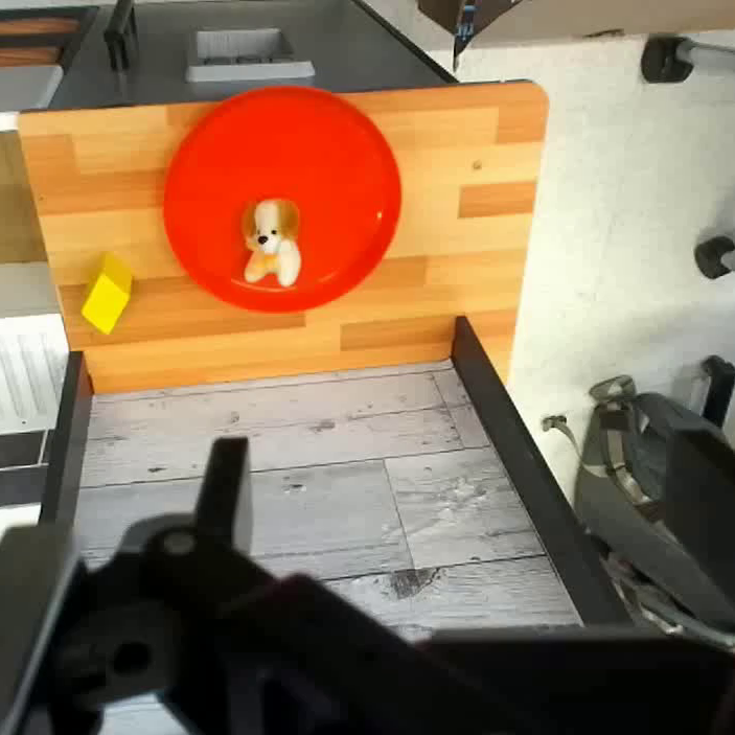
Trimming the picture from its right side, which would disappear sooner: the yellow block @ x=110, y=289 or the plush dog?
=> the plush dog
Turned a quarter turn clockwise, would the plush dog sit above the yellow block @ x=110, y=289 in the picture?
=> no
